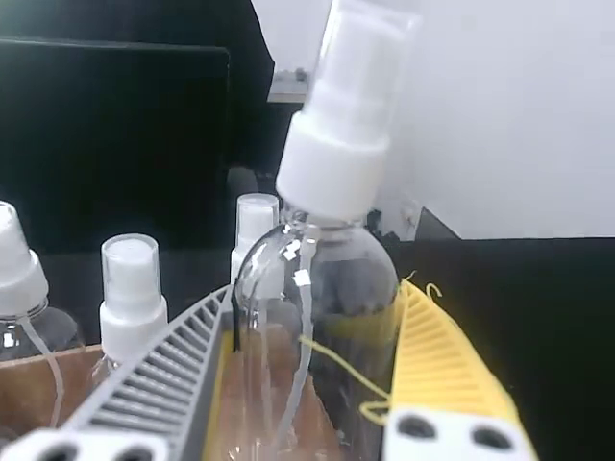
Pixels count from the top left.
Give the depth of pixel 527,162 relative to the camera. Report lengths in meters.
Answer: About 1.051 meters.
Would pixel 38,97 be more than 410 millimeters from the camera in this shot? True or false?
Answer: True.
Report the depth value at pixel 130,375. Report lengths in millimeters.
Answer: Looks like 90 millimeters.
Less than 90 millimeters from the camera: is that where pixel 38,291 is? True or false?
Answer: False.
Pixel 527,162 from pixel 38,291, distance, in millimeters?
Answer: Close to 1103 millimeters.
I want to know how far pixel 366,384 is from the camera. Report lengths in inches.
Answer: I'd estimate 4.2 inches.
